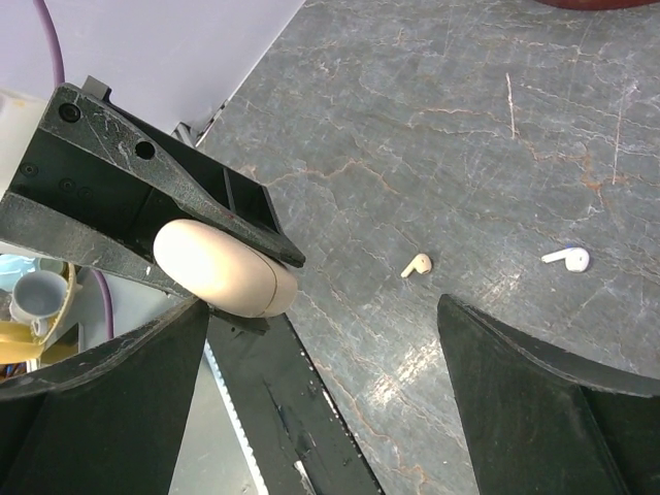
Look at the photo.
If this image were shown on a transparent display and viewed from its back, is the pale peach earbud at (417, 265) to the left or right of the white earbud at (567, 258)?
Right
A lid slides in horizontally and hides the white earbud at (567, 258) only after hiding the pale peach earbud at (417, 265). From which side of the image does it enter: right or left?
Left
